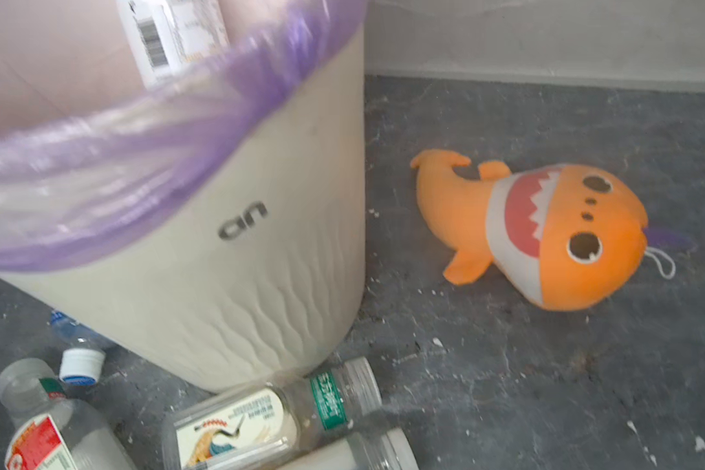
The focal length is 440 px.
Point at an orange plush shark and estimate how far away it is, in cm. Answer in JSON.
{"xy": [555, 221], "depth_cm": 33.5}
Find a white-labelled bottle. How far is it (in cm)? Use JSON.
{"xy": [67, 458], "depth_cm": 30.9}
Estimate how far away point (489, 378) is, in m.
0.373
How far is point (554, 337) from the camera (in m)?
0.386
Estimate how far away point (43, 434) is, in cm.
32.3
